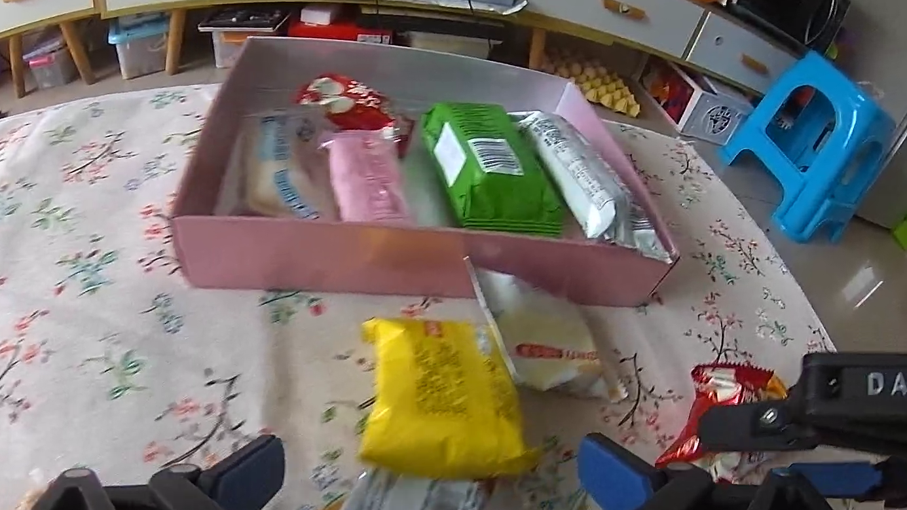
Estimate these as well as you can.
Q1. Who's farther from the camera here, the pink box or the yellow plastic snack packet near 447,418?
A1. pink box

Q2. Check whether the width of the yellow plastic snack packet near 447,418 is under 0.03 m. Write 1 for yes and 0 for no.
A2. 0

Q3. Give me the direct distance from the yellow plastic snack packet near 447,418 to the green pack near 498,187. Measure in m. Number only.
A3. 0.129

